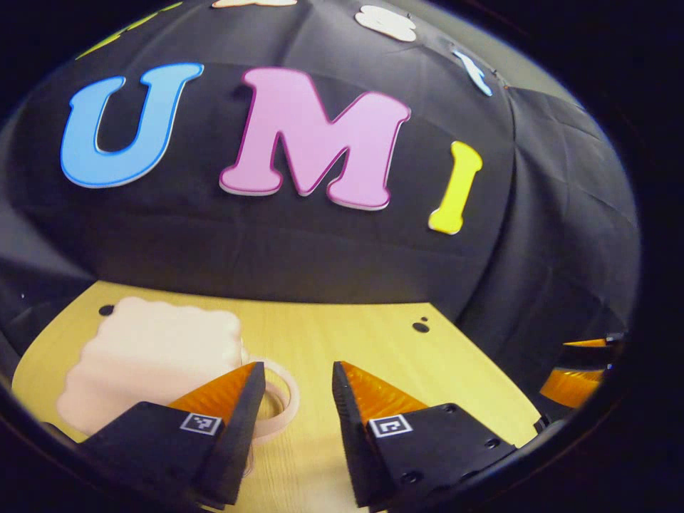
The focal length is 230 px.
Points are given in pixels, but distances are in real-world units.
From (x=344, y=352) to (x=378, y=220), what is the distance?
35.1 centimetres

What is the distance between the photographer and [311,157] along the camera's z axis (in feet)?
1.266

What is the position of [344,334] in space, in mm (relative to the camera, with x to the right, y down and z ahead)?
(12, 223, 548)

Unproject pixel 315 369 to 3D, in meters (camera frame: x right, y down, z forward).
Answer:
(-0.047, 0.268, 0.422)

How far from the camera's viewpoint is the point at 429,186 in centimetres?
49.8

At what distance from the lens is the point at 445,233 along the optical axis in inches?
23.39

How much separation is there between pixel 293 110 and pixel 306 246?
32.4 cm

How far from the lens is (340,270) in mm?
565

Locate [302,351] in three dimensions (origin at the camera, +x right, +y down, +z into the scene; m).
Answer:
(-0.081, 0.242, 0.464)

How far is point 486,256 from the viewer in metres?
0.706

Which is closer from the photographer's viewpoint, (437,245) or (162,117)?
(162,117)

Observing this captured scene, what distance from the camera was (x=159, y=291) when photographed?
493 mm

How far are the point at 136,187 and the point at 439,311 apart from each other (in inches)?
38.94

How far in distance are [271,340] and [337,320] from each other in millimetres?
192

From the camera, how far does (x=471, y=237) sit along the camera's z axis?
639 millimetres

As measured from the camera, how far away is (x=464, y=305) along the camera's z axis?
814mm

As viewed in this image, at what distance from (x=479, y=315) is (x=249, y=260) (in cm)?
83.8

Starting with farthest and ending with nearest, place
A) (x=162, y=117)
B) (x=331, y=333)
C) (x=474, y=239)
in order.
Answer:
(x=474, y=239) → (x=331, y=333) → (x=162, y=117)

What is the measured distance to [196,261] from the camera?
1.479 ft

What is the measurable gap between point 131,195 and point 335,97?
463 millimetres

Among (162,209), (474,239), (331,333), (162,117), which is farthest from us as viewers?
(474,239)

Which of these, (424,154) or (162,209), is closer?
(162,209)

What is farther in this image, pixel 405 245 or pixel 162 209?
pixel 405 245
